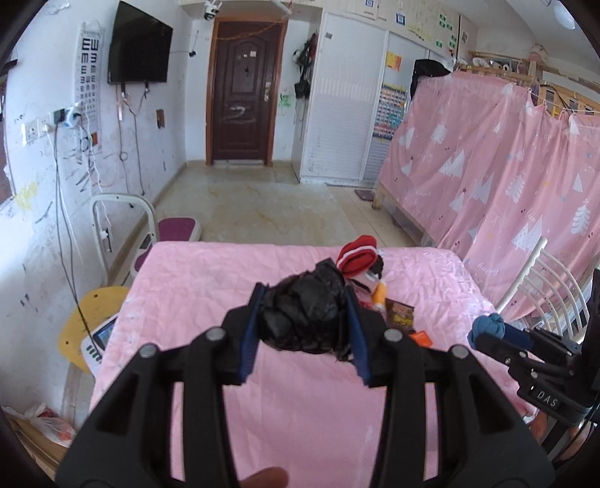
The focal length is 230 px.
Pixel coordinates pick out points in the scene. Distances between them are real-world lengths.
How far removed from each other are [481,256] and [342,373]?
1338mm

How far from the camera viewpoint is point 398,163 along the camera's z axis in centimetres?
187.4

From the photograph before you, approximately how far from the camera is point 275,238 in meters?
1.685

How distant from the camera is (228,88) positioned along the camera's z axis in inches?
91.88

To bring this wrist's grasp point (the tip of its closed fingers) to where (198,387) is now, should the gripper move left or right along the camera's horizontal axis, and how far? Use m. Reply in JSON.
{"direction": "left", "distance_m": 0.029}

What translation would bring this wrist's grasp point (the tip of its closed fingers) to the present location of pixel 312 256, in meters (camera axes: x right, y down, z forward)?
(0.016, -0.003, 0.241)

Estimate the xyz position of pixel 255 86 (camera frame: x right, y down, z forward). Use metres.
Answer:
(-0.588, -1.867, 2.397)

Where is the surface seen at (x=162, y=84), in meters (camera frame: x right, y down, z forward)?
(-1.297, -1.407, 1.488)

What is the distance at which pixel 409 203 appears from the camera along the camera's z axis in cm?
174.8

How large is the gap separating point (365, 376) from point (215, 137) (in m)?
3.119

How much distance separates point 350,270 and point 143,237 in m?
1.599

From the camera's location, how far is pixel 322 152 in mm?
2461

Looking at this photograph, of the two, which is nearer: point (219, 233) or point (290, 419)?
point (290, 419)

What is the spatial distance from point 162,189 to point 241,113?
1394 millimetres

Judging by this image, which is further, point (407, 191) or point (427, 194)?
point (407, 191)

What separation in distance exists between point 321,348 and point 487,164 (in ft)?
5.260

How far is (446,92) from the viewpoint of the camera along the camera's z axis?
1.323 meters

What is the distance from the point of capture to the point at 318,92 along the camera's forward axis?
6.703ft

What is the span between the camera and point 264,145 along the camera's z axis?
2846 millimetres

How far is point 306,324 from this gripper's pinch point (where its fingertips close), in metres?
0.038

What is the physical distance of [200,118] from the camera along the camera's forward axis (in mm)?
2421

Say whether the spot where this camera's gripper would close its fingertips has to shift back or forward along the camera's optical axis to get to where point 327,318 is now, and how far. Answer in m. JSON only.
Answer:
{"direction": "back", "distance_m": 0.038}

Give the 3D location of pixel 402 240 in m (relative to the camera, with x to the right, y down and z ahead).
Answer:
(0.856, 0.025, 1.875)

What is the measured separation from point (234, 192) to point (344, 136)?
1327mm

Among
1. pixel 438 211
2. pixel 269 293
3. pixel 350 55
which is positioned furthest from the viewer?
pixel 350 55

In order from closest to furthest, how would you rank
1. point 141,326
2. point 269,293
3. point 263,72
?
point 269,293 < point 141,326 < point 263,72

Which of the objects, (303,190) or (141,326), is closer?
(141,326)
